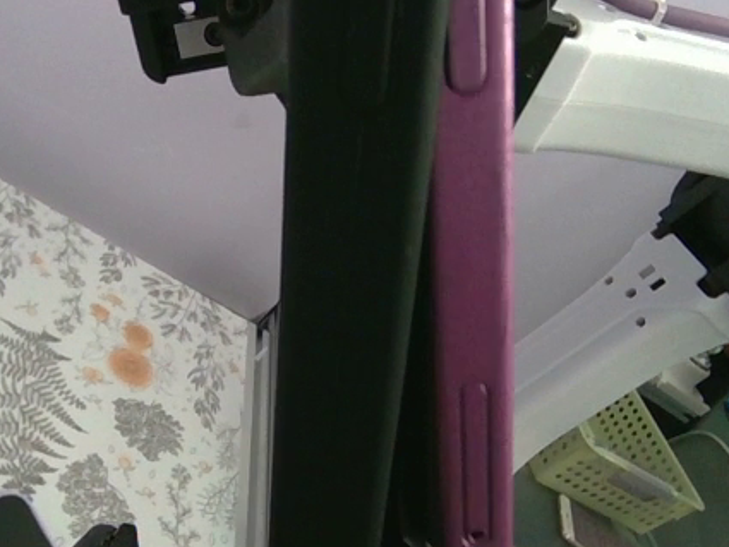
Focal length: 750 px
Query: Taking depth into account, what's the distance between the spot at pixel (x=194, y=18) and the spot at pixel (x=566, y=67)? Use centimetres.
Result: 16.8
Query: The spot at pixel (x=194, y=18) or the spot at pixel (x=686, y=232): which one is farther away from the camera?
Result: spot at pixel (x=686, y=232)
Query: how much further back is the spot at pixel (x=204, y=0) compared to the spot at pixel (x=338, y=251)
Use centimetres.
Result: 10.1
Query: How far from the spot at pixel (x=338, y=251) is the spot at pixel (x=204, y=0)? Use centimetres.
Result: 12.3
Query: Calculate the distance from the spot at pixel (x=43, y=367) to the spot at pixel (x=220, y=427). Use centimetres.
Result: 16.0
